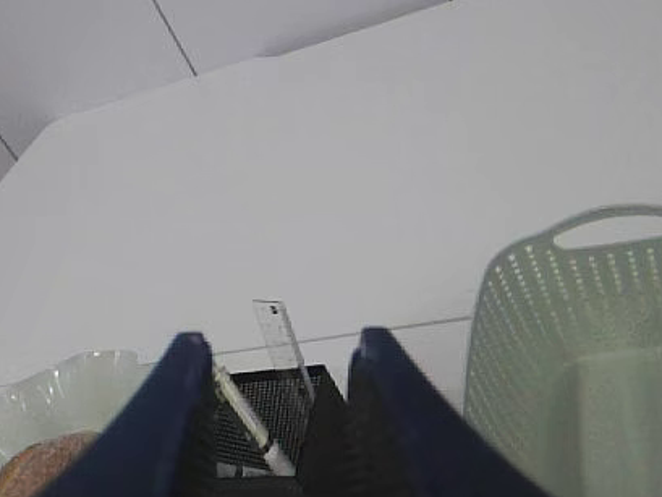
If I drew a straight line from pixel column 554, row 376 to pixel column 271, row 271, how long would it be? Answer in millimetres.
299 mm
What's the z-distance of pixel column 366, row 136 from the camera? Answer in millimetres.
854 mm
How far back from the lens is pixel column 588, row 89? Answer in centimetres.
75.4 cm
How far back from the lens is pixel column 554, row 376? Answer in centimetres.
52.1 cm
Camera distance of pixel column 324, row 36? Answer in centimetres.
112.7 cm
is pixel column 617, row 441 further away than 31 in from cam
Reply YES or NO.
NO
